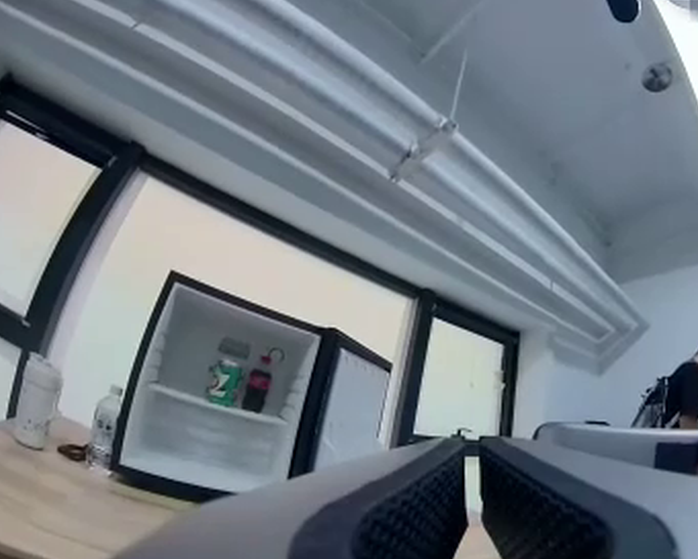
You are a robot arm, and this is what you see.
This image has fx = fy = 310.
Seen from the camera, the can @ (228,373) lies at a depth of 78.0 centimetres.
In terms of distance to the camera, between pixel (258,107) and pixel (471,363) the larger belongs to pixel (471,363).
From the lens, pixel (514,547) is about 6.8 centimetres away.
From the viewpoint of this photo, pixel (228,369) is 78.4 centimetres away.
